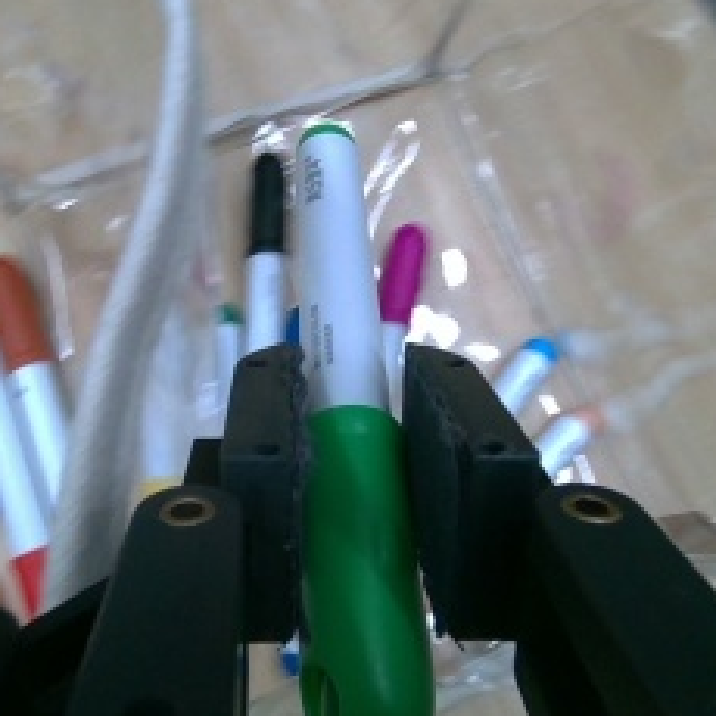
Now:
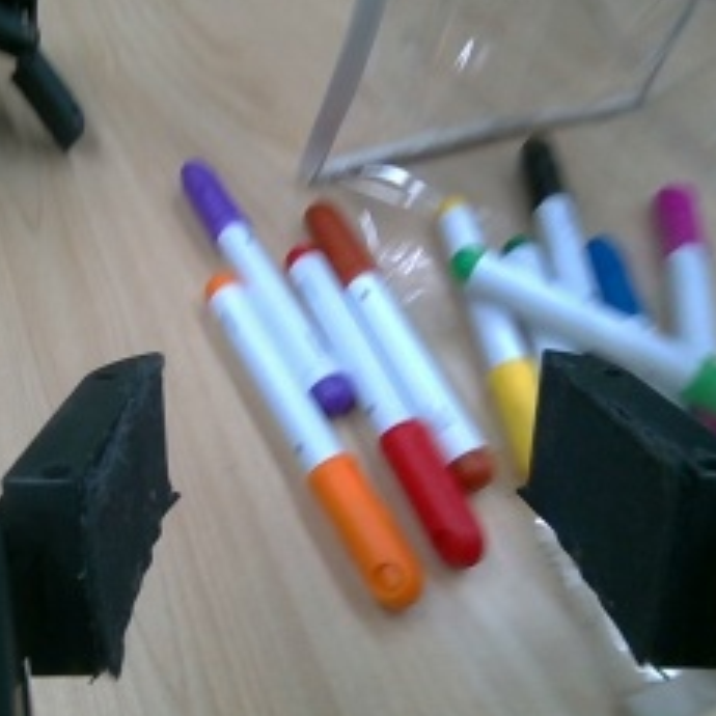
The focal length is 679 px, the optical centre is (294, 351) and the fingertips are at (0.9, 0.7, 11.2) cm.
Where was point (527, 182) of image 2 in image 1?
[251, 215]
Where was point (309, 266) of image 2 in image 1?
out of view
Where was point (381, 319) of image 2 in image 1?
[33, 424]
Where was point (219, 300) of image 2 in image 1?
out of view
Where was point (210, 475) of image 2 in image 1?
out of view
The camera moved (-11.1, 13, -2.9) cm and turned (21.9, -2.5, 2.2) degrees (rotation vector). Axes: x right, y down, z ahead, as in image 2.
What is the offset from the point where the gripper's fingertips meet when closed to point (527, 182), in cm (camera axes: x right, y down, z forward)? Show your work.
Match in image 1: (251, 215)
Lens distortion: small
With the camera's turn undone = (251, 215) rotated by (-21.9, 2.5, -2.2) degrees = (281, 479)
Shift in y = 479 - 182 = 297 px
Pixels from centre = 479 - 351 = 128 px
Depth = (focal length * move down - pixels from centre * move ahead) / shift = (679 * 13 - 128 * (-2.9)) / 297 = (8827 - (-371.2)) / 297 = 9198.2 / 297 = 31.0 cm
Right of the camera = (x - centre x) * depth / focal length = (527 - 294) * 31.0 / 679 = 10.6 cm
Down from the camera = (y - centre y) * depth / focal length = (182 - 351) * 31.0 / 679 = -7.7 cm
Offset = (right, down, depth) - fingertips = (10.6, -7.7, 31.0) - (0.9, 0.7, 11.2) = (9.7, -8.4, 19.8) cm
Between the fingers? no
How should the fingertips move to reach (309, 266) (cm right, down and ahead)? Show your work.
Match in image 1: out of view, so can't triangulate
Estimated depth ~ 26.1 cm
Right of the camera = (x - centre x) * depth / focal length = (309 - 294) * 26.1 / 679 = 0.6 cm
Down from the camera = (y - centre y) * depth / focal length = (266 - 351) * 26.1 / 679 = -3.3 cm
Offset = (right, down, depth) - fingertips = (0.6, -3.3, 26.1) - (0.9, 0.7, 11.2) = (-0.3, -4.0, 14.9) cm
Between the fingers? no
